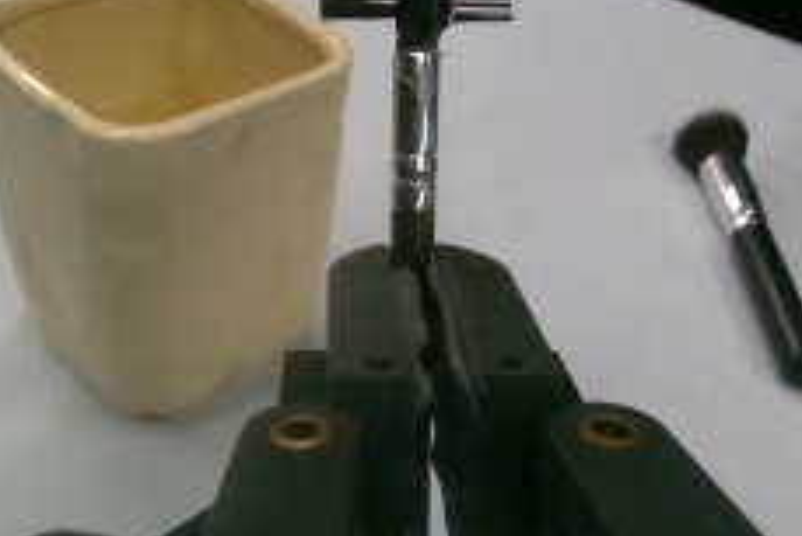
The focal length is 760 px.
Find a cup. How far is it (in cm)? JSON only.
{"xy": [159, 173], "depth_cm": 16.8}
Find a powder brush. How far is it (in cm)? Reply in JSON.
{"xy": [754, 246], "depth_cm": 31.8}
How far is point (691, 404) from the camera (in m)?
0.269
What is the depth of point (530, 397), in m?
0.077
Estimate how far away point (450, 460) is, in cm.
8.5
